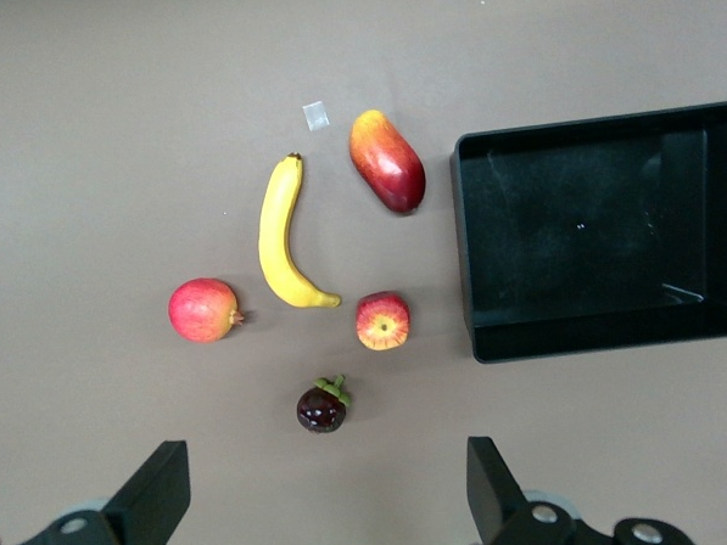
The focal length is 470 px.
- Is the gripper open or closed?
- Open
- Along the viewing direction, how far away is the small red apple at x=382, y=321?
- 0.538 m.
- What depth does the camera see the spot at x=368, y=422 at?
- Depth: 0.625 m.
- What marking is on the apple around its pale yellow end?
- Yellowish streaks on red
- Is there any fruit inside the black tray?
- No, it's empty
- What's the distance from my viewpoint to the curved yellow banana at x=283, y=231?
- 0.557 m or so.
